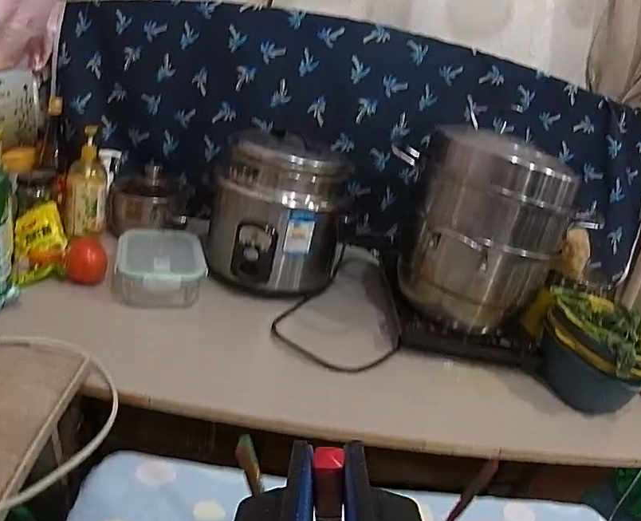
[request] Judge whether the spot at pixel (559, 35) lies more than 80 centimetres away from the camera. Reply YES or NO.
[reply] YES.
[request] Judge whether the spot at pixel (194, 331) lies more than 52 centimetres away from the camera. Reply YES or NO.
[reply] YES.
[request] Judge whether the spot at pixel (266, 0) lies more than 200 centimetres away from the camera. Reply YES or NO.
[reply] NO.
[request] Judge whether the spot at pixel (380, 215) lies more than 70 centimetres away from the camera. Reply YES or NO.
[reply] YES.
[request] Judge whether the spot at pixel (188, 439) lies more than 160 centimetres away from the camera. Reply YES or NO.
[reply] NO.
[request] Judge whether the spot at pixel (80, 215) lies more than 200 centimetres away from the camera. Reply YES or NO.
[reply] NO.
